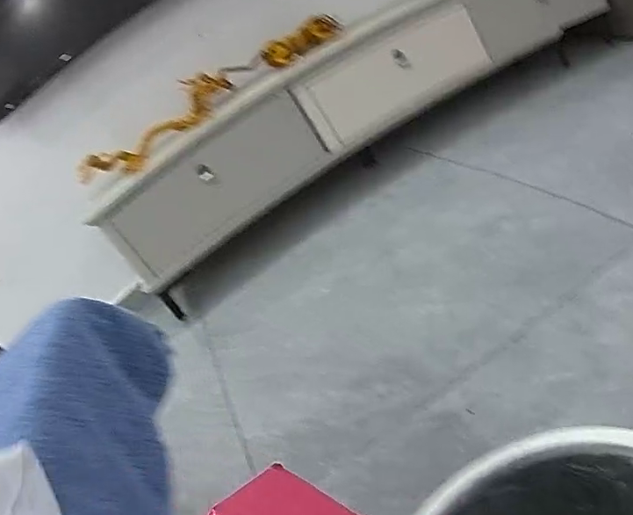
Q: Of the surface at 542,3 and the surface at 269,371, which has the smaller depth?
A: The surface at 269,371
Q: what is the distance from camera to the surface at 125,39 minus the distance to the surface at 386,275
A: 38.7 cm
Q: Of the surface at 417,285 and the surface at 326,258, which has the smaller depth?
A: The surface at 417,285
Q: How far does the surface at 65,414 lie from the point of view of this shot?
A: 33.1 cm
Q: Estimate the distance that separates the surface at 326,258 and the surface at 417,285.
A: 34.8 cm
